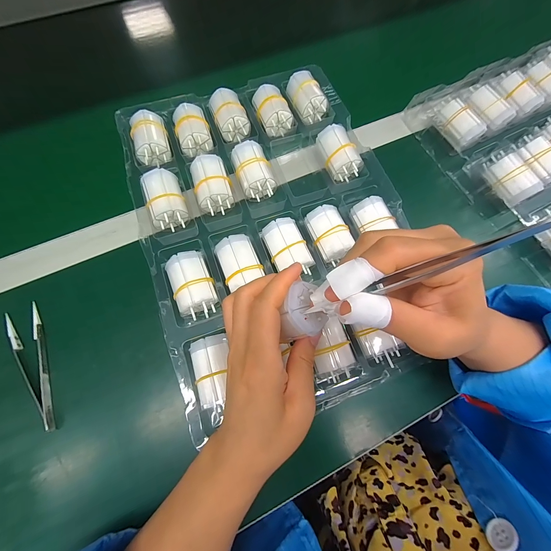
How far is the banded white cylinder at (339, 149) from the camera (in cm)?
32.6
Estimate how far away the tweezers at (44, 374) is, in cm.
25.3
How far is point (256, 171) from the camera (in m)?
0.293
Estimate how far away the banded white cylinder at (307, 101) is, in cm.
35.4
